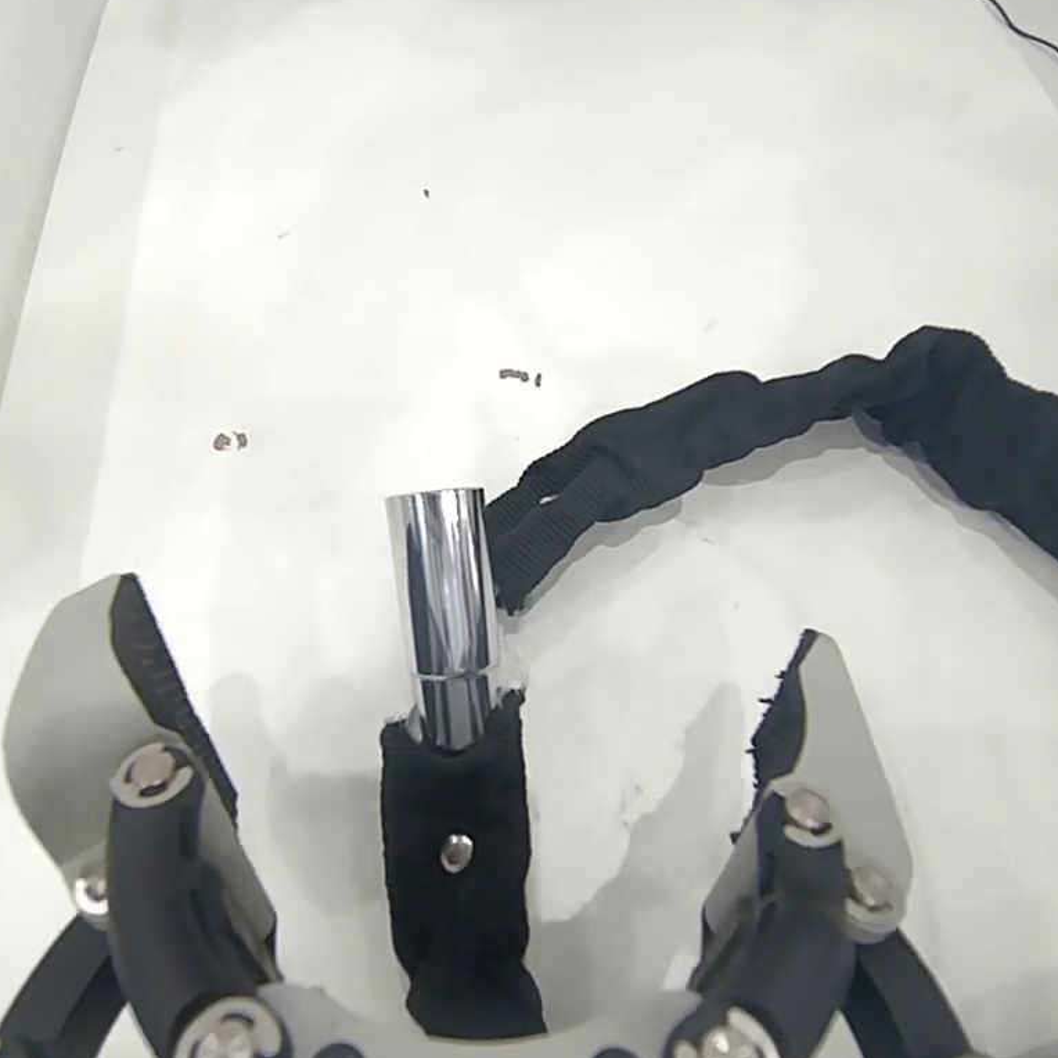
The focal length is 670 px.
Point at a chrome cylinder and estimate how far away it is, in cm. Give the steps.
Position in the image: (436, 526)
Opposite edges: (433, 490), (463, 748)
Size in pixels = sqrt((463 - 433)^2 + (748 - 490)^2) = 260 px
Real size: about 4.7 cm
Distance from the camera = focal length * real size / size in pixels = 670 * 4.7 / 260 = 12.1 cm
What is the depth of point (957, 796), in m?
0.139
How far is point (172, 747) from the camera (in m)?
0.088
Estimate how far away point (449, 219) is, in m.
0.204
